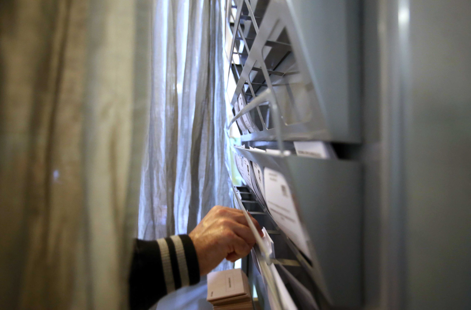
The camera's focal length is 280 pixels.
How broad is the stack of ballot papers located at 229,290?
Options: 27 cm | 8 cm | 18 cm | 12 cm
Answer:
12 cm
Find the true width of the black and white striped cuff band located at 178,262.
Options: 11 cm | 26 cm | 7 cm | 17 cm
Answer:
7 cm
Check whether the width of the dark jacket sleeve located at 161,269 is under 30 cm.
Options: Yes | No
Answer:
Yes
Please determine how far apart the black and white striped cuff band located at 178,262 and the stack of ballot papers located at 229,290 are.
Options: 11 cm | 23 cm
Answer:
23 cm
What is the maximum extent of the black and white striped cuff band located at 178,262?
Options: 17 cm | 10 cm | 3 cm | 5 cm
Answer:
10 cm
